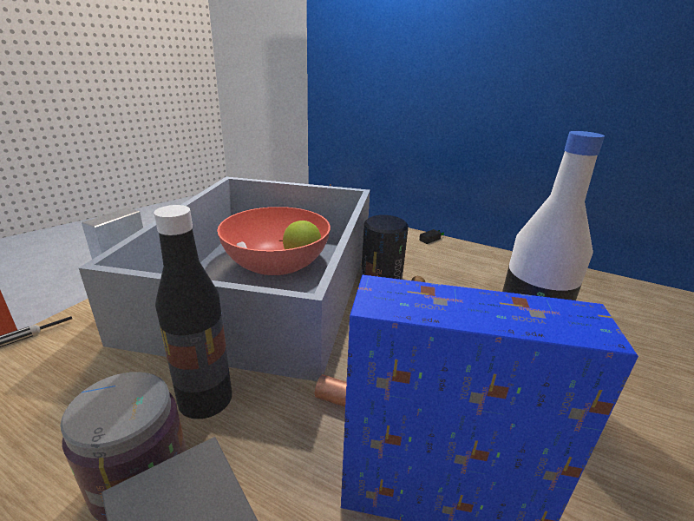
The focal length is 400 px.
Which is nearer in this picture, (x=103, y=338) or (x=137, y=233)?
(x=103, y=338)

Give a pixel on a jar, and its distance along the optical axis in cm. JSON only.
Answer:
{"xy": [119, 432], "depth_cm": 30.7}

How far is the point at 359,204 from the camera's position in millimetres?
716

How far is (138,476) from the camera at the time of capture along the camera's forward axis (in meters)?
0.30

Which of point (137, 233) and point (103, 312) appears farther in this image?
point (137, 233)

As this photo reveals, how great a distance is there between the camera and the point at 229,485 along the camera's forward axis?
0.30m

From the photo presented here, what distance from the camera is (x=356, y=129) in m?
1.03

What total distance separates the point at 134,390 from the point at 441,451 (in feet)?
0.85

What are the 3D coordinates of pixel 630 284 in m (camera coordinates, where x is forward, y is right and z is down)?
(0.740, 0.519, 0.044)

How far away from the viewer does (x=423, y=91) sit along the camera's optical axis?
35.92 inches

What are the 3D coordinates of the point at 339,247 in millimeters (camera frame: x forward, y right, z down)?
(559, -10, -17)

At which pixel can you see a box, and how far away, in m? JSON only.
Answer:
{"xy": [474, 400], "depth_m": 0.278}

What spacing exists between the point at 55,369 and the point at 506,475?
0.52 metres

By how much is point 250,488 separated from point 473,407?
0.754ft

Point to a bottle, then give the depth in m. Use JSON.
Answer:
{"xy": [190, 319], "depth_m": 0.383}

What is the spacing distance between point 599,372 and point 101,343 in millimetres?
574

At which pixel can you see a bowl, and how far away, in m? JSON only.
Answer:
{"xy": [266, 236], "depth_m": 0.804}

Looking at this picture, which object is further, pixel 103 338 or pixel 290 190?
pixel 290 190

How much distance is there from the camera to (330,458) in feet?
1.33

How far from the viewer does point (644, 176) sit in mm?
785

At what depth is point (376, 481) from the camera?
33.6 cm
